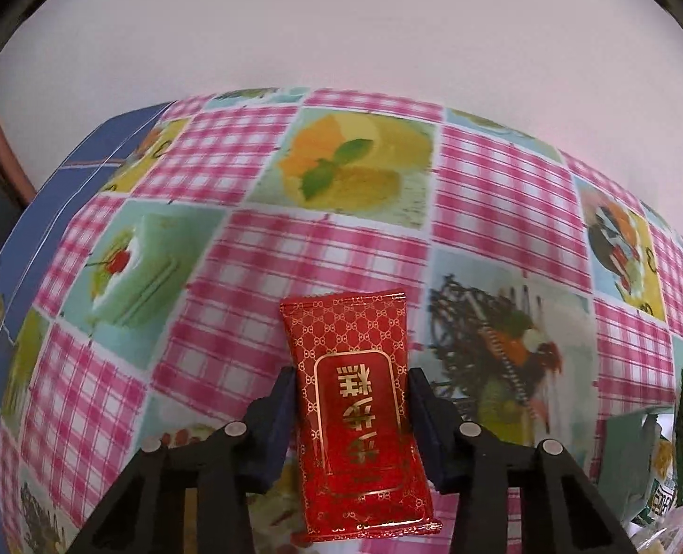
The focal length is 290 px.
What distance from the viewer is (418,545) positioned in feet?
0.280

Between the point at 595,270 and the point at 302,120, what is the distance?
0.283m

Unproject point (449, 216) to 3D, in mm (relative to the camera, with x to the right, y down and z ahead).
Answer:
(72, -41, 181)

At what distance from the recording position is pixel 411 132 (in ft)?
0.737

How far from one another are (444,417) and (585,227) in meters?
0.220

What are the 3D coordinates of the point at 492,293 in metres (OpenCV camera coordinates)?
(0.088, 0.009, 0.153)

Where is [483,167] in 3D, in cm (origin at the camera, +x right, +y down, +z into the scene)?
(11.5, -9.2, 20.4)

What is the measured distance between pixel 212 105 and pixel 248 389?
327 millimetres

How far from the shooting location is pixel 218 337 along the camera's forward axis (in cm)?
14.3

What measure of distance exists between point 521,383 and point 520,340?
0.025m

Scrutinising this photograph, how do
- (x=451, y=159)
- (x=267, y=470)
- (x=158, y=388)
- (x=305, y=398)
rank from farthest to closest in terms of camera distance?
(x=451, y=159) > (x=158, y=388) > (x=305, y=398) > (x=267, y=470)

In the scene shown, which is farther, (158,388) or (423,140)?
(423,140)

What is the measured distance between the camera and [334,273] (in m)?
0.161

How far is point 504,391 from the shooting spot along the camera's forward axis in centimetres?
12.3

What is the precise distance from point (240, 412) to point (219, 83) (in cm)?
38.6

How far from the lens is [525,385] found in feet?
0.406

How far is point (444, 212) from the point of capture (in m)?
0.183

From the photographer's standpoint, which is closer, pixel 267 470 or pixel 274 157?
pixel 267 470

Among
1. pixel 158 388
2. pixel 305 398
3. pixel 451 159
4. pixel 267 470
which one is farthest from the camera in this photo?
pixel 451 159

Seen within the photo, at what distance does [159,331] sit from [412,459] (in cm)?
15.0

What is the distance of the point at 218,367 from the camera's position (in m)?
0.134

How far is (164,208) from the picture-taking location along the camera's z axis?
7.85 inches
